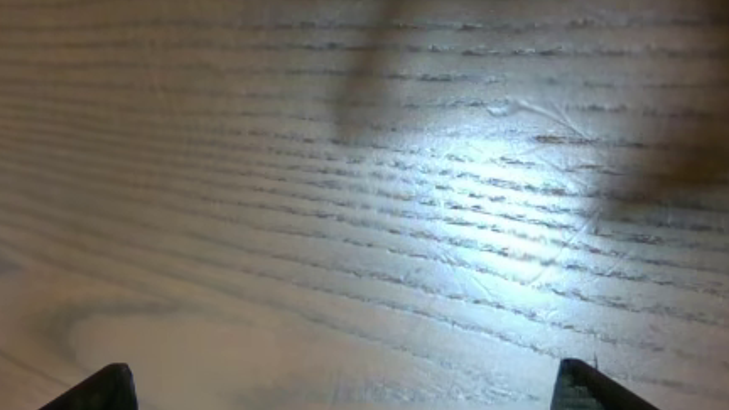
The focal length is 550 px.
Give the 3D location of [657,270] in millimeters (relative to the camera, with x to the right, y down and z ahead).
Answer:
(57, 13, 108)

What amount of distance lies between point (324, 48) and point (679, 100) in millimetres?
63

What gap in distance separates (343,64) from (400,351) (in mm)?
79

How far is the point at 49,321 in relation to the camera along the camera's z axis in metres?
0.22

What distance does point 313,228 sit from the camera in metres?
0.14

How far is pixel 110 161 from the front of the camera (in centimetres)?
15.1

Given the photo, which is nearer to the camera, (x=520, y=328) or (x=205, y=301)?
(x=520, y=328)

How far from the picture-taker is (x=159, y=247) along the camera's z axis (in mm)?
164

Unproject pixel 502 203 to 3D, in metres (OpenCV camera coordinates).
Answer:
(0.028, 0.000, 0.113)

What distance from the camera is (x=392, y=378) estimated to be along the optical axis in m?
0.16

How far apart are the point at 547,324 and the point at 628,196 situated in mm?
37

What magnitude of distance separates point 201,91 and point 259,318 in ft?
0.23

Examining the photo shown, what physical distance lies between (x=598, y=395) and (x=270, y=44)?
8.8 centimetres

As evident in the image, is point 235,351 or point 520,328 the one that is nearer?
point 520,328

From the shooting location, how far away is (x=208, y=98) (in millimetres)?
126

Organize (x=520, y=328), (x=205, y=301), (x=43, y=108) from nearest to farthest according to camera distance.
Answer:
(x=520, y=328)
(x=43, y=108)
(x=205, y=301)

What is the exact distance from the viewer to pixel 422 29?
10.0cm

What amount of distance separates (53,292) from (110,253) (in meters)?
0.05

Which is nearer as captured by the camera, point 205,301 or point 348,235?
point 348,235

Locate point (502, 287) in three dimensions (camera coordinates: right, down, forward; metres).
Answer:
(0.031, 0.019, 0.125)

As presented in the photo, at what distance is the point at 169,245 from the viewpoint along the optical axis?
0.16 metres

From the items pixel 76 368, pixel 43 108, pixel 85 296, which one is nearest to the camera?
pixel 43 108

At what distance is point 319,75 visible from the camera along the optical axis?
11.2 centimetres
